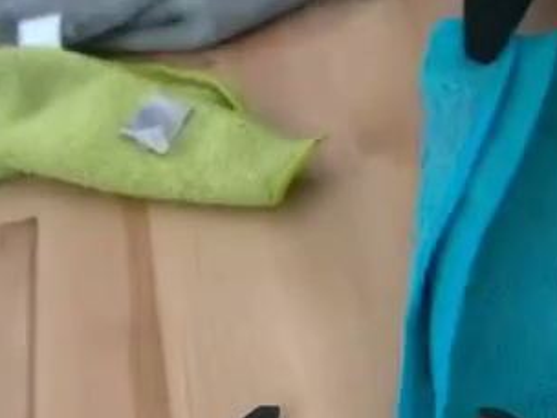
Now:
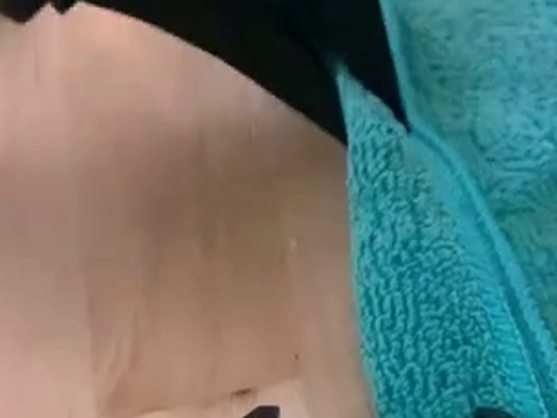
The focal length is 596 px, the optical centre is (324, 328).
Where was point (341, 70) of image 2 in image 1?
moved
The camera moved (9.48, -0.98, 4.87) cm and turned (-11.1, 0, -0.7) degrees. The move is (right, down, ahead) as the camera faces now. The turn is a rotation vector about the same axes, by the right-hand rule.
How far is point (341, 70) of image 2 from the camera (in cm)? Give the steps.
Match in image 1: it moved, so can't triangulate
Depth by eye ≈ 12.3 cm
